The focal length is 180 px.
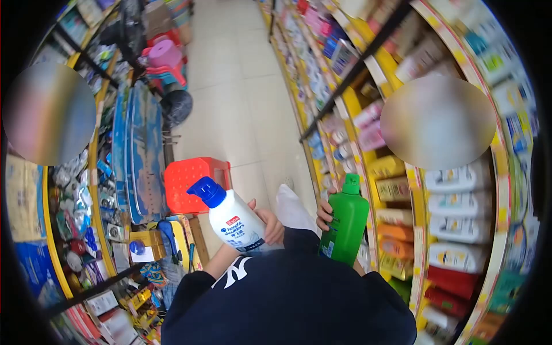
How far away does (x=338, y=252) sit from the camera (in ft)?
0.956

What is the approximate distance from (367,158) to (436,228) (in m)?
0.371

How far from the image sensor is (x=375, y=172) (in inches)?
22.37

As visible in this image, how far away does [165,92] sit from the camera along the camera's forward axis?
123.7 centimetres

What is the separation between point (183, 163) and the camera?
87.3 cm

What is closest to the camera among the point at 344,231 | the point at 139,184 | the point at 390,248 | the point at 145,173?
the point at 344,231

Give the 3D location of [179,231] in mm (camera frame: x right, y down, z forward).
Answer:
(-585, 340, 940)

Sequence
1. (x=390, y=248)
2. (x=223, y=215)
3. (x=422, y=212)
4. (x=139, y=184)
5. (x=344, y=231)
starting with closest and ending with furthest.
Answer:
1. (x=223, y=215)
2. (x=344, y=231)
3. (x=422, y=212)
4. (x=390, y=248)
5. (x=139, y=184)

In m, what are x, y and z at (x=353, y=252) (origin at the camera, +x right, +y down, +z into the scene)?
(0.152, 0.145, 0.292)

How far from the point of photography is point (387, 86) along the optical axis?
381 mm

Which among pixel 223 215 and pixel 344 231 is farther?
pixel 344 231

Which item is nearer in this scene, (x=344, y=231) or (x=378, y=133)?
(x=344, y=231)

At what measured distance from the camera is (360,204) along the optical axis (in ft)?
0.961

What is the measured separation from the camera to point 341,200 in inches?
12.22

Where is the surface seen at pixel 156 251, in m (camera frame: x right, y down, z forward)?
(-0.659, 0.419, 0.765)

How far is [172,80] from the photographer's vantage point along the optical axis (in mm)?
1118

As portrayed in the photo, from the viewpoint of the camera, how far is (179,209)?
2.729 feet

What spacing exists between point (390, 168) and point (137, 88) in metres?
1.283

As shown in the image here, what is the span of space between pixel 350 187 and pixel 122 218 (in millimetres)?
1139

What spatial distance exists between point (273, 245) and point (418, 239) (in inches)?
16.54

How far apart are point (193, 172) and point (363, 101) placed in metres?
0.909

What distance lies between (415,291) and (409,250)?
0.155 m
